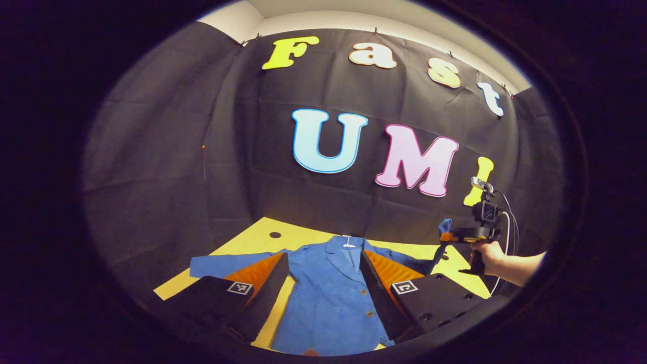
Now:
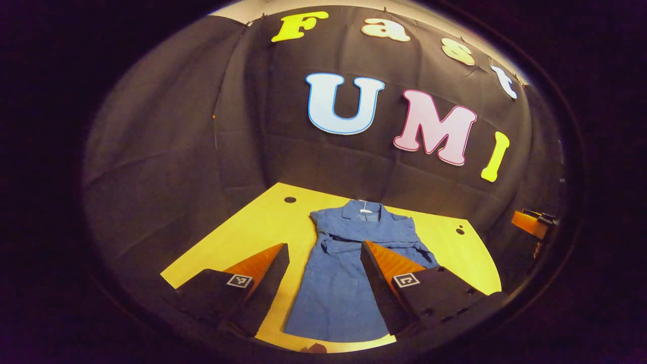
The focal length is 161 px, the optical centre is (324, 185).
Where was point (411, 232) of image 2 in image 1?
hidden
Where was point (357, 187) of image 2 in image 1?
[340, 223]
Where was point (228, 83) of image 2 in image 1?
[220, 113]
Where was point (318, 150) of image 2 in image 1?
[302, 187]
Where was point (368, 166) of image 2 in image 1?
[351, 202]
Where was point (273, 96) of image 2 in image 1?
[262, 131]
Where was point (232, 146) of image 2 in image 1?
[220, 178]
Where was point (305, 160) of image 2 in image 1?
[290, 196]
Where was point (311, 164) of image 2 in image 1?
[295, 200]
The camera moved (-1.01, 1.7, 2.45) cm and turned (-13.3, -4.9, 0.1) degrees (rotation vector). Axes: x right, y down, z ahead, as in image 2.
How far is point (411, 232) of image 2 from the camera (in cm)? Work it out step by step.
Match in image 1: hidden, so can't triangulate
Depth by eye ≈ 49.0 cm
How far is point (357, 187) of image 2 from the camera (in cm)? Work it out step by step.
Match in image 1: (340, 223)
Lens distortion: small
Without the rotation = (340, 223) rotated by (13.3, 4.9, -0.1) degrees = (354, 185)
Shift in x = 354 - 357 = -3 px, too small to triangulate
Depth by eye ≈ 77.8 cm
